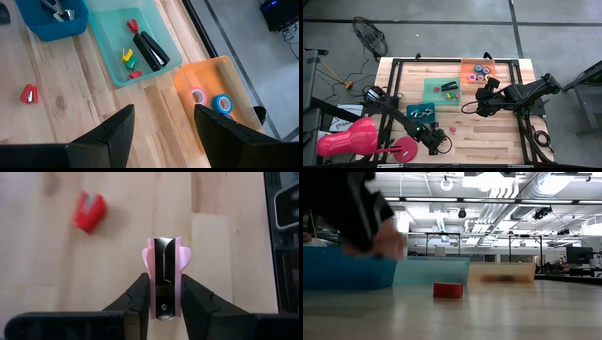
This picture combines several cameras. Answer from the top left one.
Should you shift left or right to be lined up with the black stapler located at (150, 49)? Left.
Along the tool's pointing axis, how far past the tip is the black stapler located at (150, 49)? It's 33.9cm.
